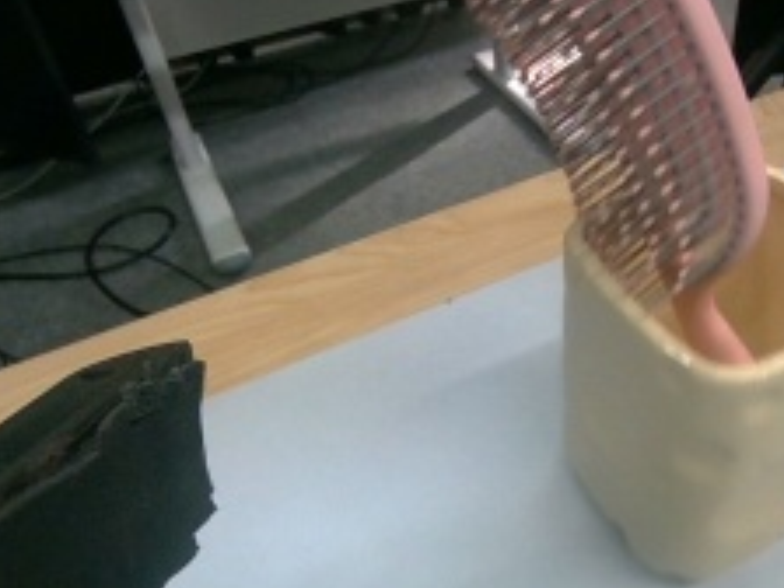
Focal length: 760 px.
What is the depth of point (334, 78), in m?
1.892
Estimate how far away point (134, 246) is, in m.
1.450
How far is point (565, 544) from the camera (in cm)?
27.9
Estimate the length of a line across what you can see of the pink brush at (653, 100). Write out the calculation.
Actual size: about 4.6 cm
Opposite edges: (560, 154), (730, 56)
Size in pixels = sqrt((730 - 560)^2 + (154 - 56)^2) = 196 px
